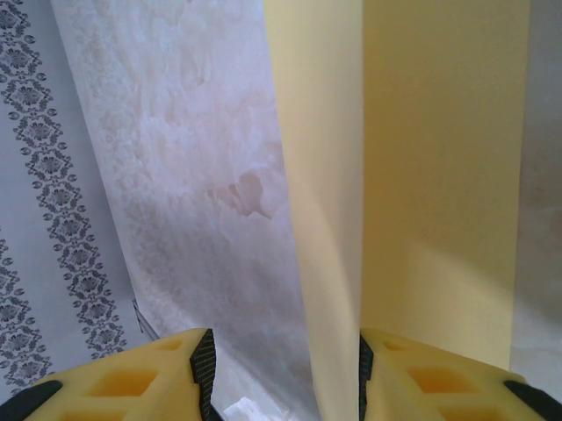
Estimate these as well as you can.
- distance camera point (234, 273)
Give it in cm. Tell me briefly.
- 25.2 cm.
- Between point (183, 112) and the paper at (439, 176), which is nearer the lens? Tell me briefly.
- It's the paper at (439, 176).
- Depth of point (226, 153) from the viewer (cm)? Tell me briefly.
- I'd say 21.2 cm.
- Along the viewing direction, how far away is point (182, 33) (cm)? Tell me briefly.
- About 21.5 cm.
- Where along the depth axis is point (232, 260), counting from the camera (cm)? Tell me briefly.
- That's 25.0 cm.
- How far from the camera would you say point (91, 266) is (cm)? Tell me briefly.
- Maybe 67.5 cm.
